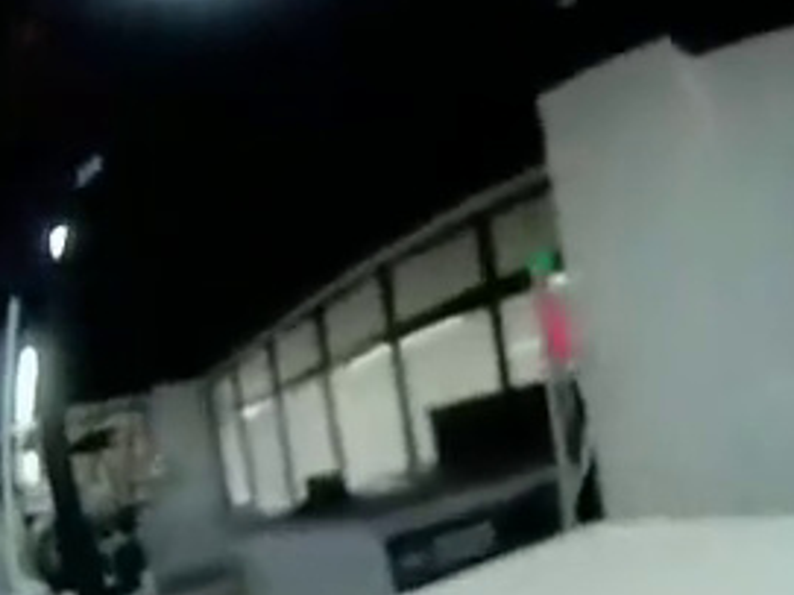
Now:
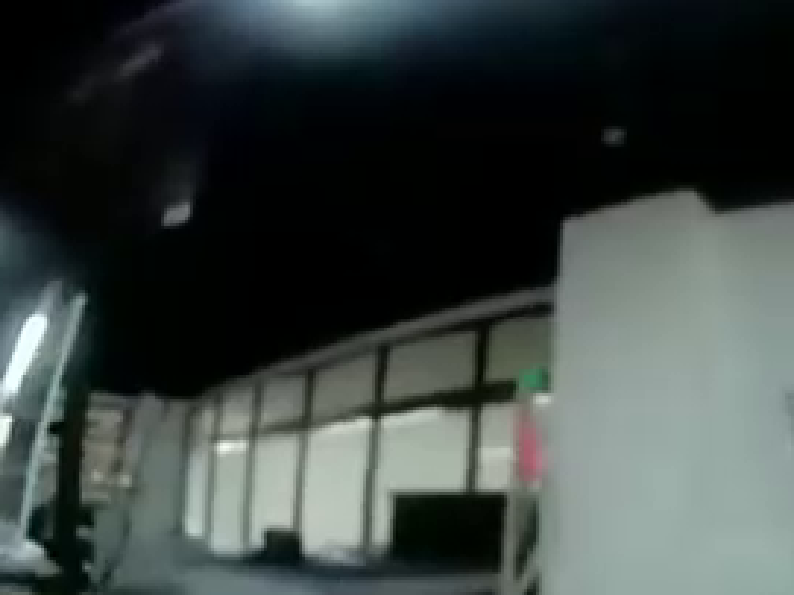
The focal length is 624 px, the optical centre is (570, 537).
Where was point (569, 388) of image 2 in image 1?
[585, 263]
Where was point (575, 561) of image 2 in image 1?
[630, 434]
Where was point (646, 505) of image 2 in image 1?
[690, 363]
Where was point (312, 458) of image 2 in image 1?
[339, 398]
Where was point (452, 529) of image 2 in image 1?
[498, 425]
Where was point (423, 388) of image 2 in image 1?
[434, 299]
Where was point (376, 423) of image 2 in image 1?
[395, 346]
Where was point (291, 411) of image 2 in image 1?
[308, 358]
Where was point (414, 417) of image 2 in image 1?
[433, 330]
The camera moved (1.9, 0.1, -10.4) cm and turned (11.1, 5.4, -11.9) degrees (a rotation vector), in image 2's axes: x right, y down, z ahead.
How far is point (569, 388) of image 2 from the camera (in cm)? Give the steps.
Match in image 1: (585, 263)
Lens distortion: too large to triangulate
Depth by eye ≈ 377.0 cm
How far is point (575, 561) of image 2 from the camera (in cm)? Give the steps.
Match in image 1: (630, 434)
Lens distortion: small
With the camera's turn undone = (630, 434) rotated by (-11.1, -5.4, 11.9) degrees = (578, 564)
Disparity in x = 578 - 575 = 3 px, too small to triangulate
Depth by eye ≈ 366.9 cm
